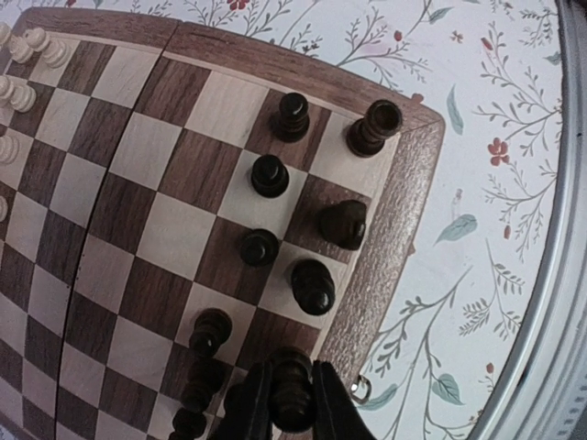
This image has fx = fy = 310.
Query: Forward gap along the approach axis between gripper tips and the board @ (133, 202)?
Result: 5.6 cm.
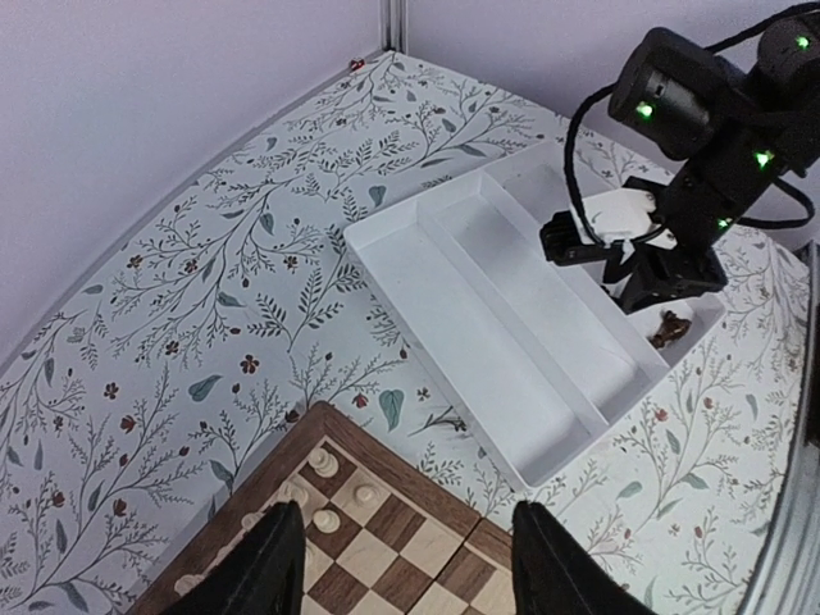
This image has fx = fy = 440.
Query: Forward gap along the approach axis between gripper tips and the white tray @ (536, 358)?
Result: 22.1 cm.
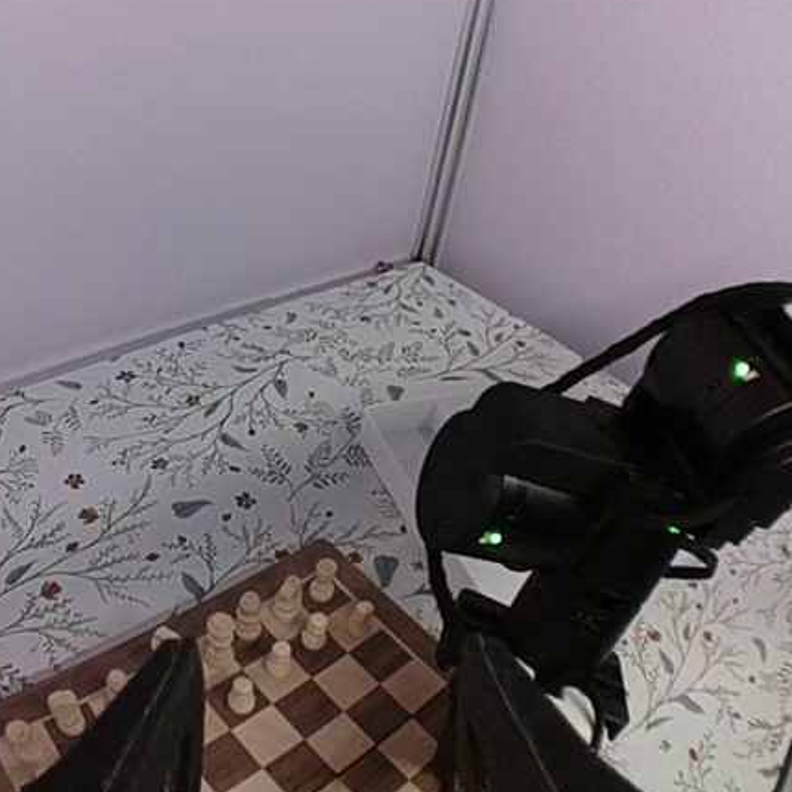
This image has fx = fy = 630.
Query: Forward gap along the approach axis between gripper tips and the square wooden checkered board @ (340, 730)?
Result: 13.3 cm.
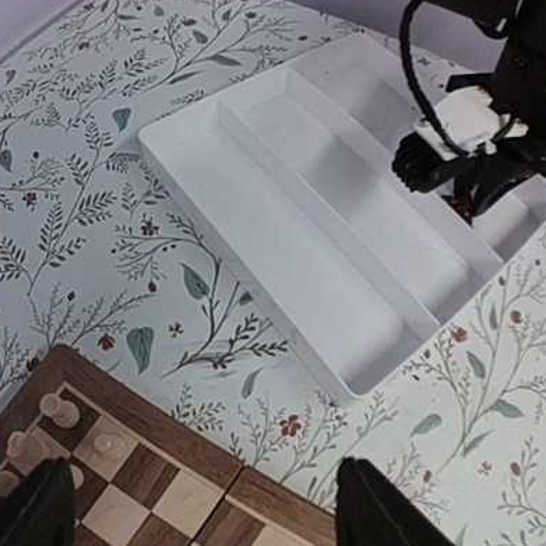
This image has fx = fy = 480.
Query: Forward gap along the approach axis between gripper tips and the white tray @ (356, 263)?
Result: 23.7 cm.
